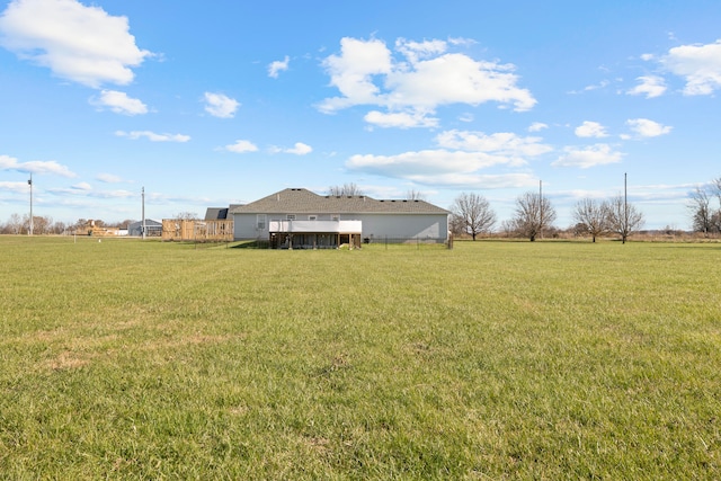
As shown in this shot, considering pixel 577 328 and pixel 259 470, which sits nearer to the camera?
pixel 259 470

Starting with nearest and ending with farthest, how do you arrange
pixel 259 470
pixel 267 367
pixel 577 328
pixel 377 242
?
pixel 259 470, pixel 267 367, pixel 577 328, pixel 377 242

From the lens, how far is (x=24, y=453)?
2.85m

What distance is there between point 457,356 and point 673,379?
2077 mm

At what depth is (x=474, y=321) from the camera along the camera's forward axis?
7.01 metres

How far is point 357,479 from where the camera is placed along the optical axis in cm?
257

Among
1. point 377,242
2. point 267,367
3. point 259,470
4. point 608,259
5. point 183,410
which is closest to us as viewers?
point 259,470

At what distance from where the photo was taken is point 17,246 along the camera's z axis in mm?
33625

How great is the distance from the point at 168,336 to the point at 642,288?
36.6 ft

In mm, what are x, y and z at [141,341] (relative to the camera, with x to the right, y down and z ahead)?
(-2928, 1355, 5781)

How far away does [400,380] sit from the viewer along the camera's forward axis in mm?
4203

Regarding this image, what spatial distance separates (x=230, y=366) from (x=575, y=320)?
558cm

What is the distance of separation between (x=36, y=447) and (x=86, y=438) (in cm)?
29

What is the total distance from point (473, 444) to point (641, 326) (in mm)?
5191

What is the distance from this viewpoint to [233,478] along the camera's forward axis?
8.48ft

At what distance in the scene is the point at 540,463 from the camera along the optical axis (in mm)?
2723

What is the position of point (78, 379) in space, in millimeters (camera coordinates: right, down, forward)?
(-2790, 1370, 4277)

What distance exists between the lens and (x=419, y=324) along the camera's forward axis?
22.2 ft

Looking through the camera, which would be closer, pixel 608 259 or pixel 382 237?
pixel 608 259

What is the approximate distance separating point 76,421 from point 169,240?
49386 millimetres

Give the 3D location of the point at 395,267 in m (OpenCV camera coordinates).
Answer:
(1.42, 1.08, 17.36)

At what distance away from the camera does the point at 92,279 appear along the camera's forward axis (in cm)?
1250

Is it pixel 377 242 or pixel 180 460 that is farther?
pixel 377 242
